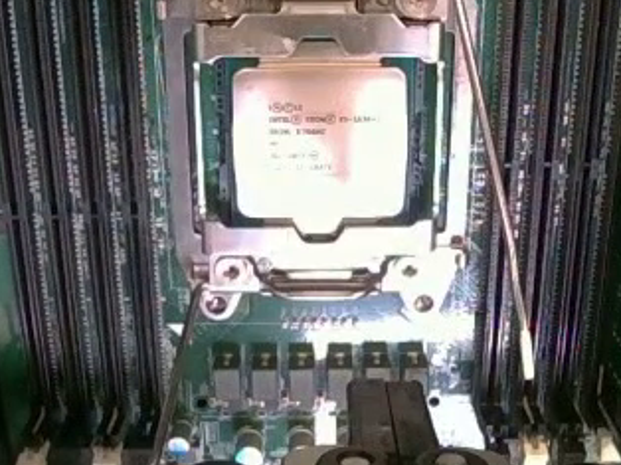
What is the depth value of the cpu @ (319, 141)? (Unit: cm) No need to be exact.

19 centimeters.

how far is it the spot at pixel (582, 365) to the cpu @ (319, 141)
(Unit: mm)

98 millimeters.

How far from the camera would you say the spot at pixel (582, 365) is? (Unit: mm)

217 millimeters.

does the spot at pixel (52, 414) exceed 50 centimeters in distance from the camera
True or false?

False.

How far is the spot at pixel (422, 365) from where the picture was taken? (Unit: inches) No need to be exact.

9 inches.

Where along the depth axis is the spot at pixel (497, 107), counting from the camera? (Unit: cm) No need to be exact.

19 centimeters.

